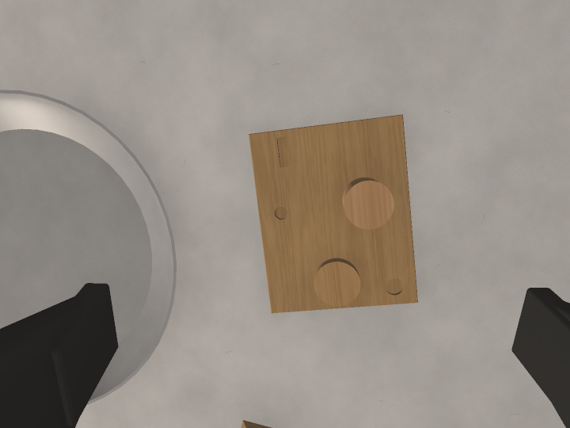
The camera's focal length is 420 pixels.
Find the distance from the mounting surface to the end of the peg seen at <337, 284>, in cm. 1.1 centimetres
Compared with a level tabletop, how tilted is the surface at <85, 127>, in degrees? 37°
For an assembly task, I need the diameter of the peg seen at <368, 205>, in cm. 3.1 centimetres
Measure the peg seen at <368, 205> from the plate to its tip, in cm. 3.7 centimetres
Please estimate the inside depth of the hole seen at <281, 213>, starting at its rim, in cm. 0.4 centimetres
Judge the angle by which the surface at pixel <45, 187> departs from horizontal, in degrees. 0°
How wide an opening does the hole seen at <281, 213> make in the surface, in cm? 0.9 centimetres
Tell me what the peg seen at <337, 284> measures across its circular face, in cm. 3.3 centimetres
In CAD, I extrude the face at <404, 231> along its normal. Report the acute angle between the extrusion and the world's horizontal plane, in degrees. 90°
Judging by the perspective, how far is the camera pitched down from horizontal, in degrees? 80°
